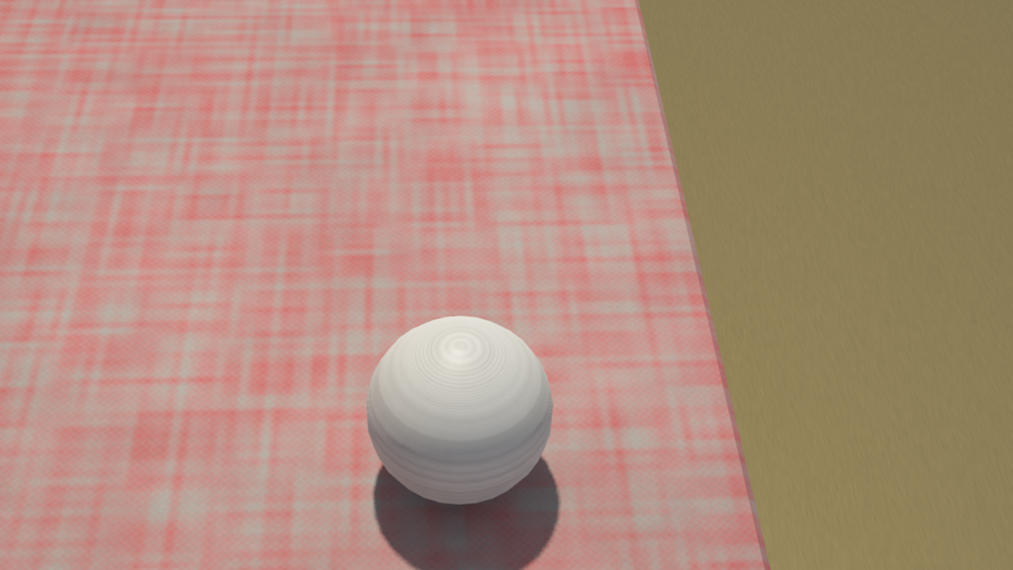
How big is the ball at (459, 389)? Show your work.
Actual size ≈ 4.2 cm
Edges: (459, 316), (459, 503)
Size in pixels = 503 − 316 = 187 px
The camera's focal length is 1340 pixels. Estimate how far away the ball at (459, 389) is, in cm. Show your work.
Depth = focal length × actual size ÷ size in pixels = 1340 × 4.2 ÷ 187 = 30.1 cm
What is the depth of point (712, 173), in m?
1.382
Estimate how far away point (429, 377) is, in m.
0.289
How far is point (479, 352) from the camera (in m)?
0.293
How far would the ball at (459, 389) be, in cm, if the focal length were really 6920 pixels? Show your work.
Depth = focal length × actual size ÷ size in pixels = 6920 × 4.2 ÷ 187 = 155.4 cm
